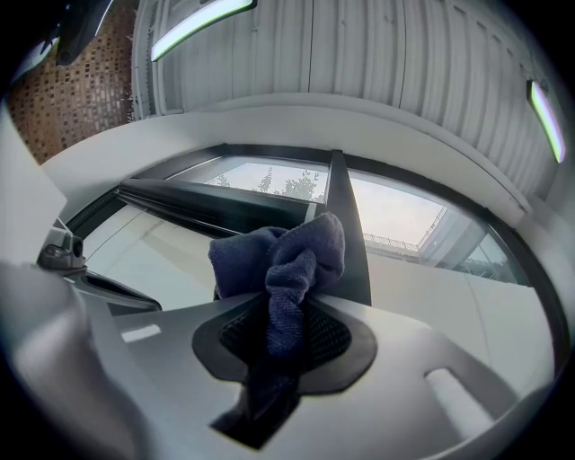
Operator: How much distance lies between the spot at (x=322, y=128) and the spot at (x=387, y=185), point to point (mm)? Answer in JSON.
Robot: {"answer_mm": 594}
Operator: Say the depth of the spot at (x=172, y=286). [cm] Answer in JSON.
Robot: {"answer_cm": 18.9}
